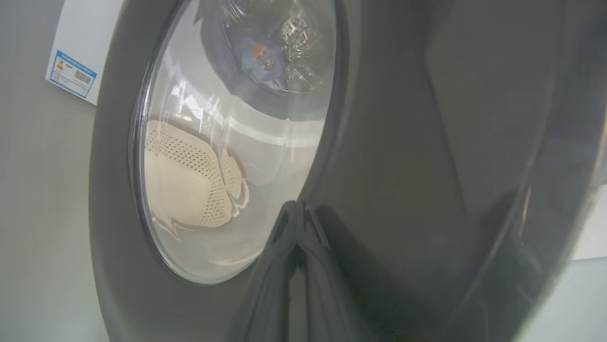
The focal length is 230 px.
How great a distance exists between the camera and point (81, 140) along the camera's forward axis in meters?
0.484

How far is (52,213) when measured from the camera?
16.27 inches

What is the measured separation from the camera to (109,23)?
1.076 ft

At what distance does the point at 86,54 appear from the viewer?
36.9 cm

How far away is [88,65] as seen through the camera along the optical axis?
388mm

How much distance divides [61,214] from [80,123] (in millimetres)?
196

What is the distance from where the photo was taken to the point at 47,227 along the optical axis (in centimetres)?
40.2

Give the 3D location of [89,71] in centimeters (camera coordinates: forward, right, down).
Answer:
(39.9, -38.5, -17.1)

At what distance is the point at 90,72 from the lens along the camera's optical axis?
0.400 m

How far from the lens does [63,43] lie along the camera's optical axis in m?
0.350

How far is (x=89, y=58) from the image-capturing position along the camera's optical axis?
0.376 meters

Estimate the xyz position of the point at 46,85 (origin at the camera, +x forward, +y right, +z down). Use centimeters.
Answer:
(42.9, -51.0, -15.9)

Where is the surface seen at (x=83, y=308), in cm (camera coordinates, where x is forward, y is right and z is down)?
(40.1, -40.3, 26.1)
